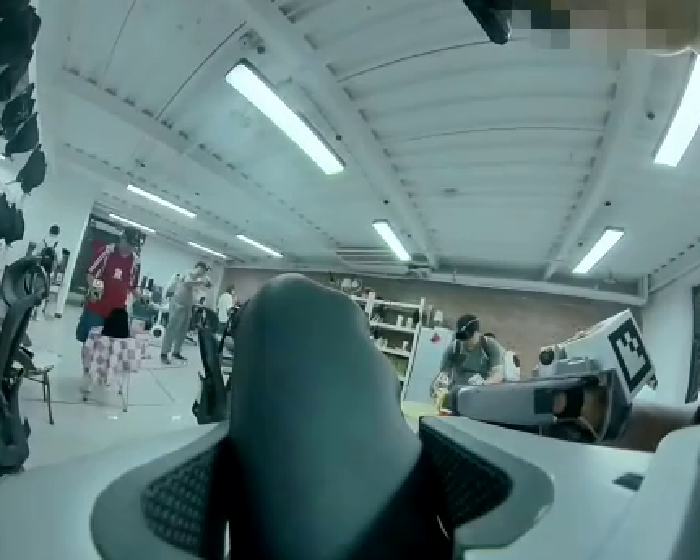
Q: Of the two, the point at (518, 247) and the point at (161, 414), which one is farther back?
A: The point at (518, 247) is further.
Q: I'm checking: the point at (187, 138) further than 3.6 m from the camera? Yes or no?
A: No
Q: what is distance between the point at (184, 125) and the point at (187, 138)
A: I get 0.24 m.
